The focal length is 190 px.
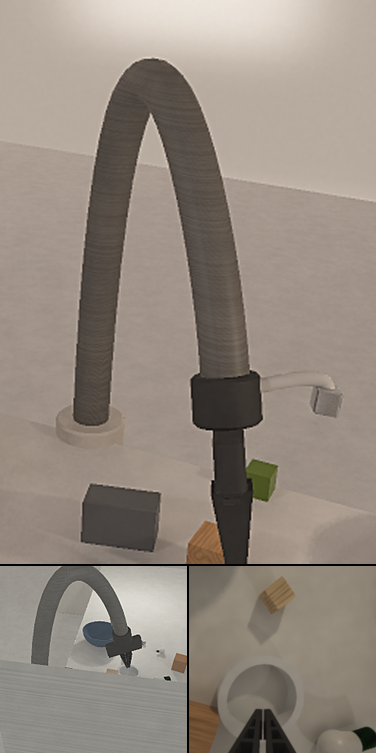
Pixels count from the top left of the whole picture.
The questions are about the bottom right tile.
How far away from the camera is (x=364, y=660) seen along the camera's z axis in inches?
10.54

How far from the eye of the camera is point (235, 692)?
0.671 ft

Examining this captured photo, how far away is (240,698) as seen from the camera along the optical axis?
208 millimetres

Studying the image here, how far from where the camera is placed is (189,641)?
18.2 centimetres

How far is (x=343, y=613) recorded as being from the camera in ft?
0.82

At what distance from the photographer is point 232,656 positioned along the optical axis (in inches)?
7.88
